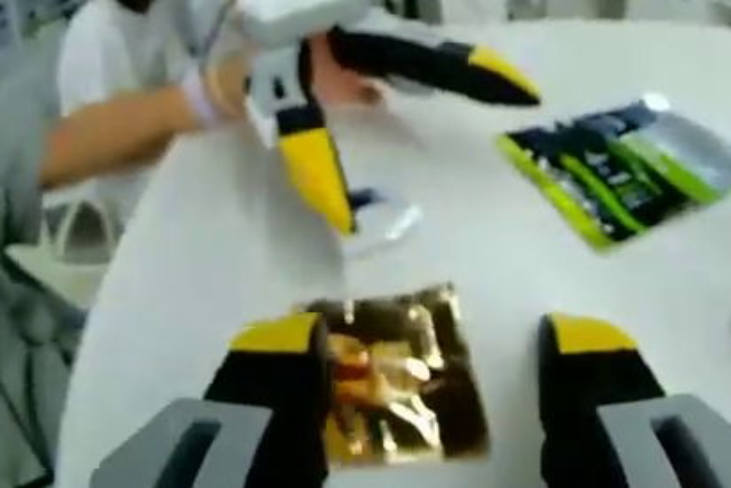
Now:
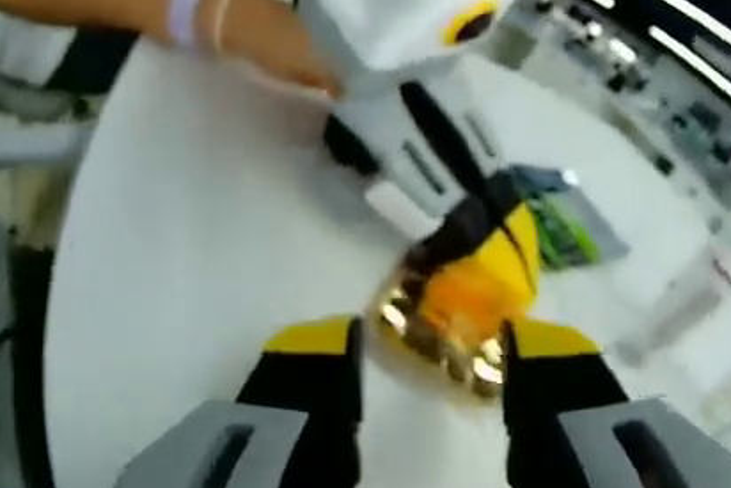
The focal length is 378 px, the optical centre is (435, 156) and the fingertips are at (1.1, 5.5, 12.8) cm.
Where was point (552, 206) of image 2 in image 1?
[630, 150]
